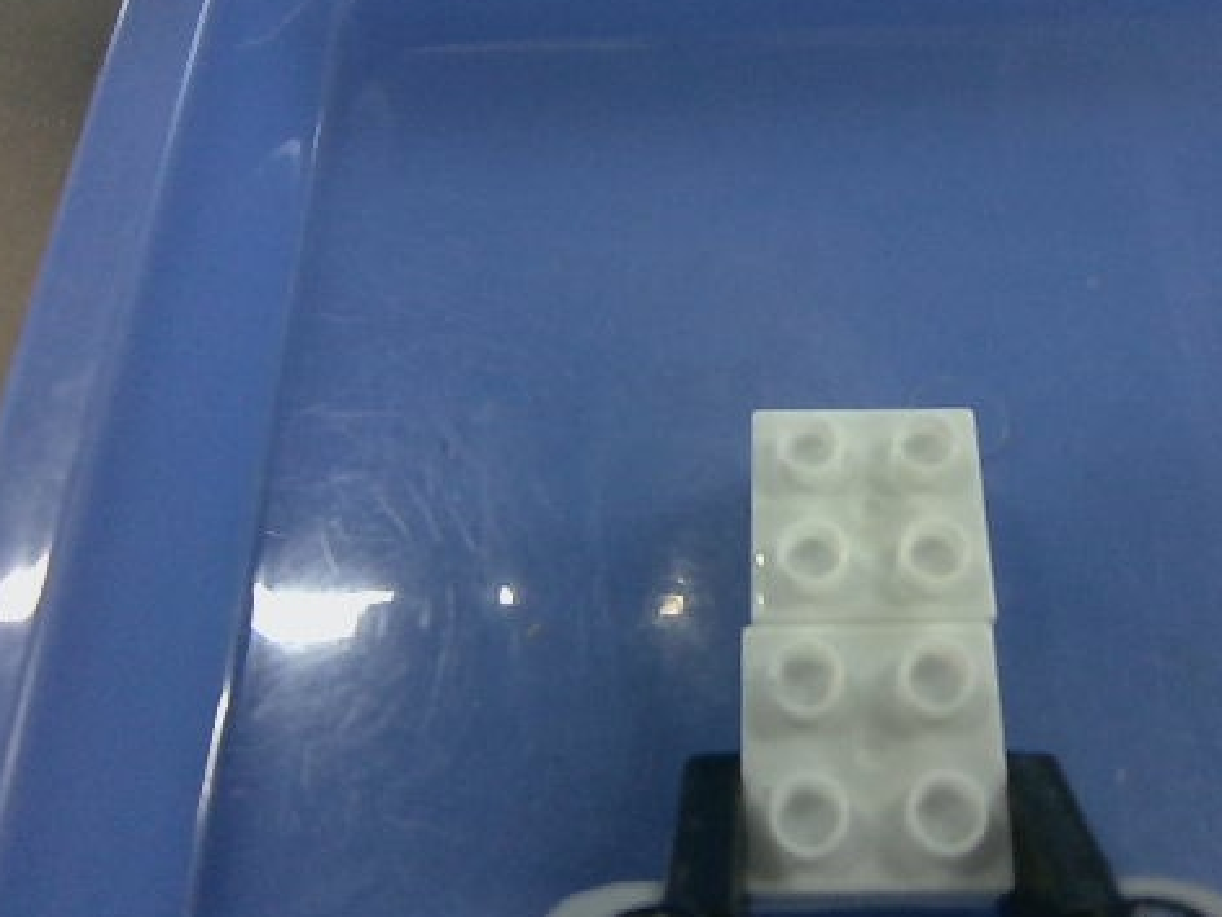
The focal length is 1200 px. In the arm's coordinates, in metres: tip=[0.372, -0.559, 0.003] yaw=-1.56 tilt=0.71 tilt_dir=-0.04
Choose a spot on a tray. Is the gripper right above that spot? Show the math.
Tray: at (550, 125)
Where the gripper would land: (870, 830)
Error right in the image ≈ -0.053 m
Error up in the image ≈ 0.130 m
Image right, in the arm's axes = (cos(yaw), sin(yaw)) = (cos(-1.56), sin(-1.56)) = (0.011, -1.000)
Image up, in the arm's axes = (-sin(yaw), cos(yaw)) = (1.000, 0.011)
Move = error right · image right + error up · image up = -0.053 · (0.011, -1.000) + 0.130 · (1.000, 0.011) = (0.129, 0.054) m
Target = tip + move = (0.372, -0.559) + (0.129, 0.054) = (0.501, -0.505) m
Length of the move = √(0.129² + 0.054²) = 0.140 m
Lined up (within 0.02 m)? 0.140 ≥ 0.02, so no
